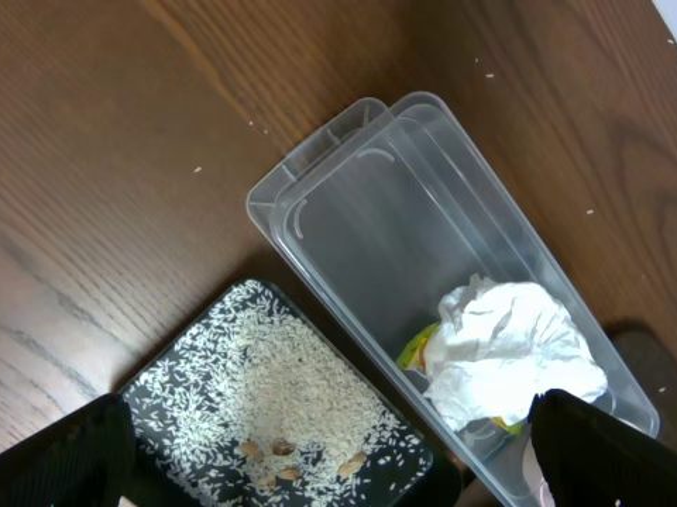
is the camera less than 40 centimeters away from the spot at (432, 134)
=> Yes
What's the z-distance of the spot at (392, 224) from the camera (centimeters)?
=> 39.1 centimeters
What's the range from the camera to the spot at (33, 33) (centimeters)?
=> 31.4 centimeters
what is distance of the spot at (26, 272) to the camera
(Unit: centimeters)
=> 33.1 centimeters
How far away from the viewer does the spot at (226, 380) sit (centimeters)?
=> 37.0 centimeters
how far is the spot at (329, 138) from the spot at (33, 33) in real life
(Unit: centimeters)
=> 22.3 centimeters
